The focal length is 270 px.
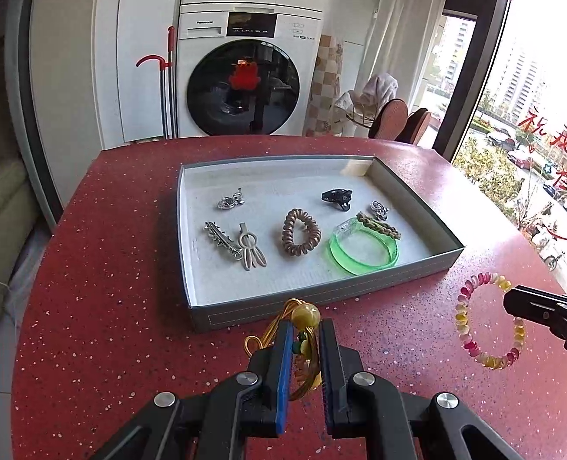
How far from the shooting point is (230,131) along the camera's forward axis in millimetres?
1179

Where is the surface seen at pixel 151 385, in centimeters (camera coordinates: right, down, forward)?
(-10.1, 11.1, 15.7)

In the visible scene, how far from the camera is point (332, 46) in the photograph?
3.477 feet

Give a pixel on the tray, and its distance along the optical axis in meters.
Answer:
[199, 239], 0.270 meters

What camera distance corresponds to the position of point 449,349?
0.198 m

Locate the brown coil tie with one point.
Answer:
(301, 233)

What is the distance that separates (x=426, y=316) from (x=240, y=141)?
405mm

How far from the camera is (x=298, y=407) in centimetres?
15.9

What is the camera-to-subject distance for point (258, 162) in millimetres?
349

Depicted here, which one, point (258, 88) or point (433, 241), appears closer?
point (433, 241)

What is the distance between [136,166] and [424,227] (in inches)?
17.26

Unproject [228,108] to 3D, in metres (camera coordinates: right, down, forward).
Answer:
(-0.250, -0.546, 1.098)

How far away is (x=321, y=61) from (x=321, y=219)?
3.748 feet

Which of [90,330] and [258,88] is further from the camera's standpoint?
[258,88]

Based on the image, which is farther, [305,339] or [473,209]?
[473,209]

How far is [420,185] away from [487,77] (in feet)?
2.836

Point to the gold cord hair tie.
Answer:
[302, 329]

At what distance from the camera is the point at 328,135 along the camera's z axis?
1.362m

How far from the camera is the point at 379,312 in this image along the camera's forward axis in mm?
226

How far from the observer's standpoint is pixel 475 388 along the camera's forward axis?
0.543ft
